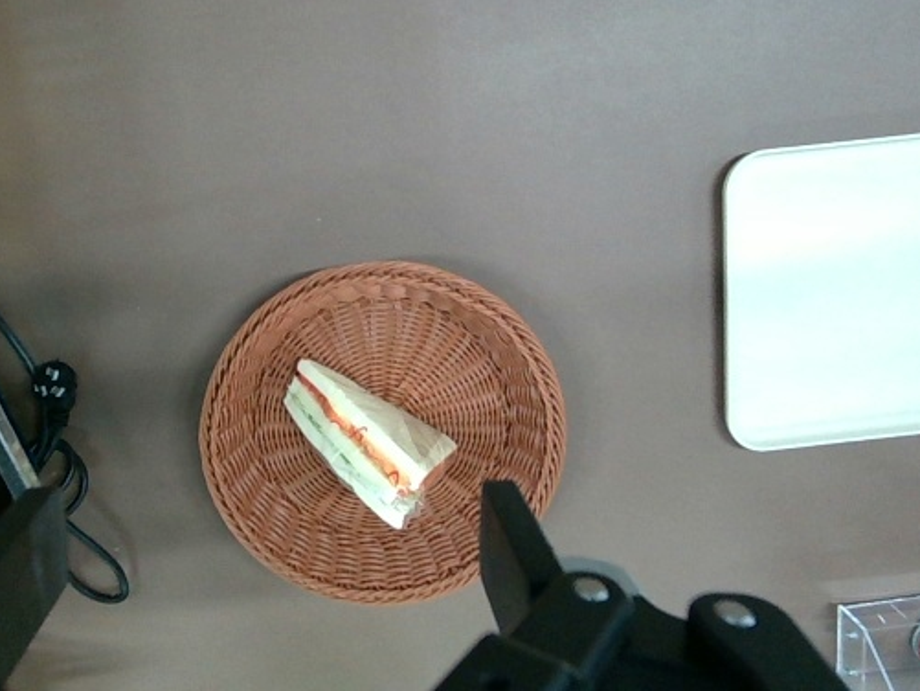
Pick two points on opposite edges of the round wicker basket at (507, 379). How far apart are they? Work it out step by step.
True span ≈ 28.9 cm
Opposite edges: (256, 555), (505, 306)
Apparent span = √((505 - 256)² + (555 - 306)²) = 352 px
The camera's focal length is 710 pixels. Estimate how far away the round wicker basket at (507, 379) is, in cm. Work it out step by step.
Depth = focal length · true span / apparent span = 710 · 28.9 / 352 = 58.3 cm
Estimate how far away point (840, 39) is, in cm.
57.4
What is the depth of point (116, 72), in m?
0.567
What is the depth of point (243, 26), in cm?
56.3
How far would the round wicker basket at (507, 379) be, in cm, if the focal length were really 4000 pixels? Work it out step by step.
Depth = focal length · true span / apparent span = 4000 · 28.9 / 352 = 328.4 cm
